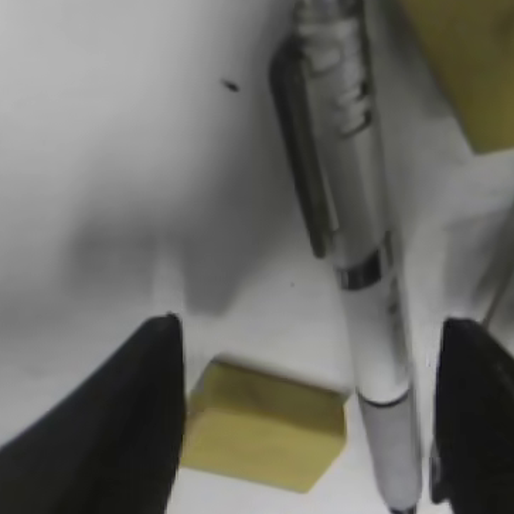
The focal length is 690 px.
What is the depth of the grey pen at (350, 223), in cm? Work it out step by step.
Real size ≈ 1.5 cm
Edges: (307, 230), (391, 217)
Size in pixels = sqrt((391 - 307)^2 + (230 - 217)^2) = 85 px
Distance = focal length * real size / size in pixels = 690 * 1.5 / 85 = 12.2 cm
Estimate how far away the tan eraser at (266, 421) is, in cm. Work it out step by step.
Real size ≈ 2.5 cm
Edges: (253, 481), (277, 374)
Size in pixels = sqrt((277 - 253)^2 + (481 - 374)^2) = 110 px
Distance = focal length * real size / size in pixels = 690 * 2.5 / 110 = 15.7 cm
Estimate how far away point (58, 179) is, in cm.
12.1
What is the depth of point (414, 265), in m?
0.138
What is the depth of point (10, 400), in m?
0.153
